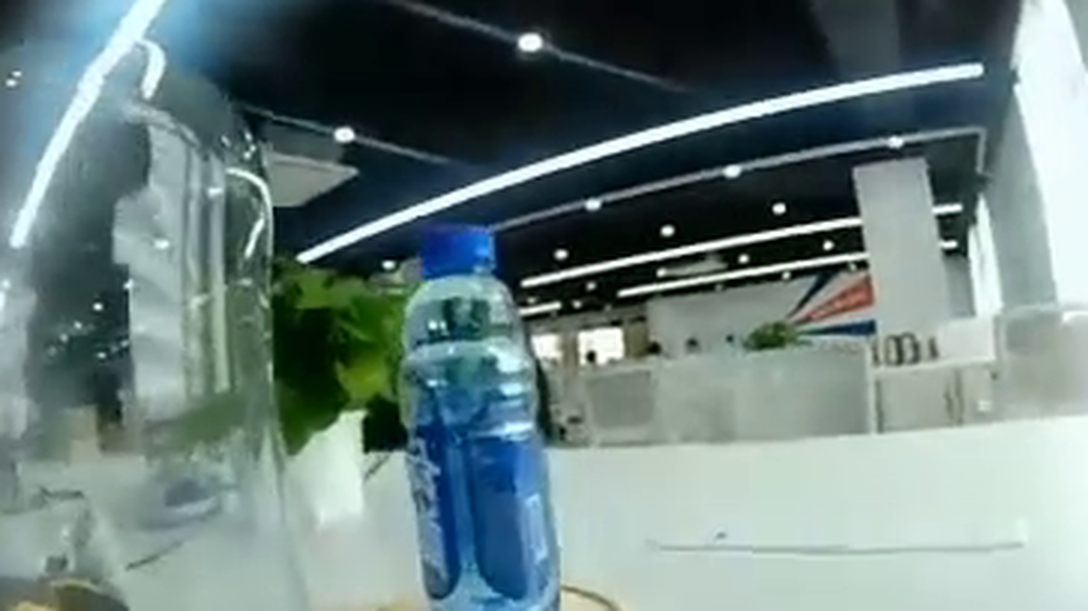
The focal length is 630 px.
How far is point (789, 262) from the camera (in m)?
4.87
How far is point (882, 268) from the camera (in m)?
4.59
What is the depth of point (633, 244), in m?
5.10
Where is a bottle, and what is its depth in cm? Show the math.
Position in the image: (472, 381)
Endpoints: (409, 444), (537, 430)
Size in the image = √((537 − 409)² + (444 − 430)²) = 129 px
Physical size ≈ 6.2 cm
Depth = focal length × physical size ÷ size in the image = 630 × 6.2 ÷ 129 = 30.3 cm
